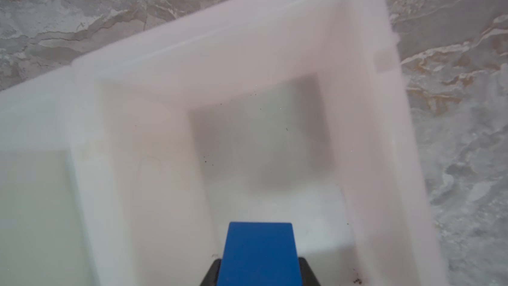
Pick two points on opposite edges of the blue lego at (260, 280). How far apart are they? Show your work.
Real size: about 3.1 cm
Edges: (217, 280), (301, 280)
Apparent size = 301 - 217 = 84 px
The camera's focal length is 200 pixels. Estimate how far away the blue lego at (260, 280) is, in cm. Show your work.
Depth = focal length * real size / apparent size = 200 * 3.1 / 84 = 7.4 cm
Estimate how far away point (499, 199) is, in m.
0.131
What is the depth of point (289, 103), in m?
0.146
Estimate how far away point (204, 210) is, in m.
0.150
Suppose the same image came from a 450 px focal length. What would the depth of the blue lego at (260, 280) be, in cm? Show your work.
Depth = focal length * real size / apparent size = 450 * 3.1 / 84 = 16.6 cm
